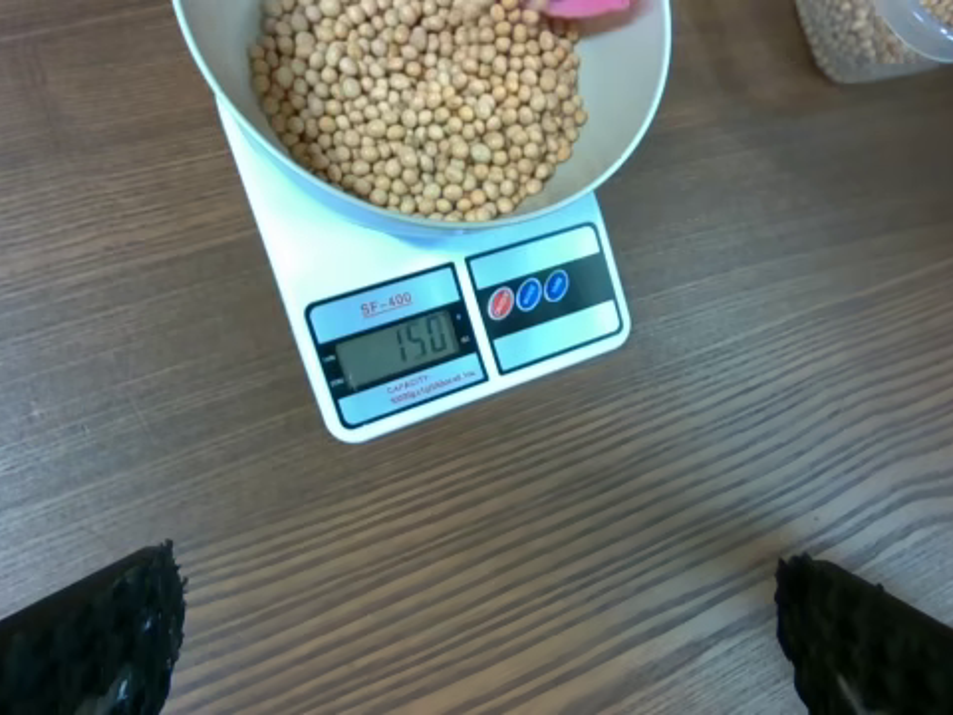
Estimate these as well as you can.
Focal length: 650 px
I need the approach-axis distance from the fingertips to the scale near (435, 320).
About 194 millimeters
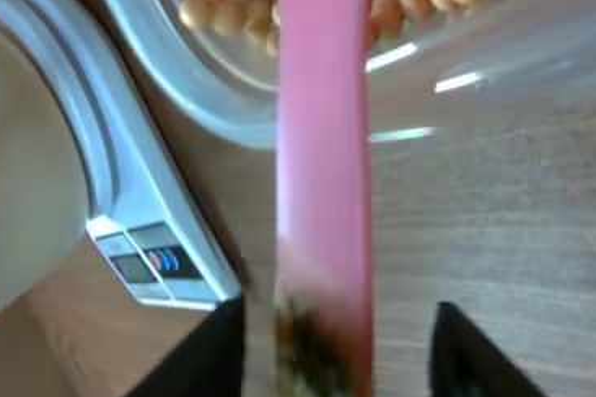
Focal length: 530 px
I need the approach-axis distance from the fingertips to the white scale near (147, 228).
About 179 millimeters
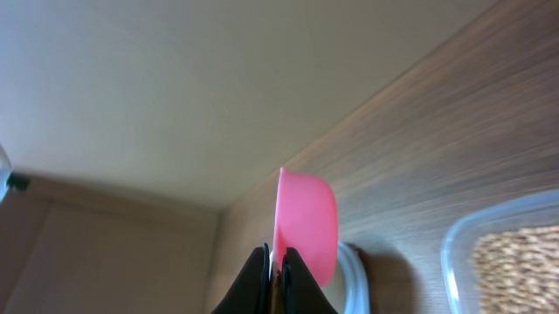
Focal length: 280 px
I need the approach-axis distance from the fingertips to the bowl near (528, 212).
About 116 millimeters
